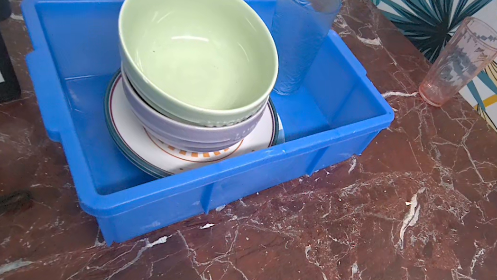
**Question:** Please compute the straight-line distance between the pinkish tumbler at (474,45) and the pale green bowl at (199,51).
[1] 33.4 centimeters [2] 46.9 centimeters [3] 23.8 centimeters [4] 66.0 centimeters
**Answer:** [2] 46.9 centimeters

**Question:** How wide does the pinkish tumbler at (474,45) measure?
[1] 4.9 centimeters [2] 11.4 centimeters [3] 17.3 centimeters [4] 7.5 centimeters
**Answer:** [4] 7.5 centimeters

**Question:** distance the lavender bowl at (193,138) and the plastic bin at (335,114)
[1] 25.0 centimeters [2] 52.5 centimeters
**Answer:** [1] 25.0 centimeters

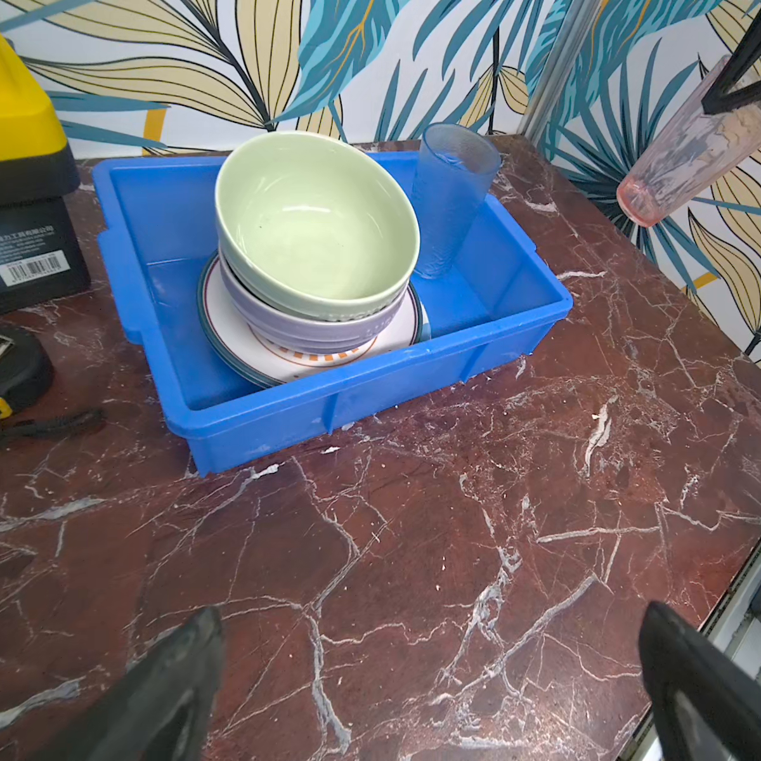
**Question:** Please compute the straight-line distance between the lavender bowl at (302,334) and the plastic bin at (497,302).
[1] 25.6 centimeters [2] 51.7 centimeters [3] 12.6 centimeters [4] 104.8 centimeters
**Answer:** [1] 25.6 centimeters

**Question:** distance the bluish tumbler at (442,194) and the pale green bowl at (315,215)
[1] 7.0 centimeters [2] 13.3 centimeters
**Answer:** [2] 13.3 centimeters

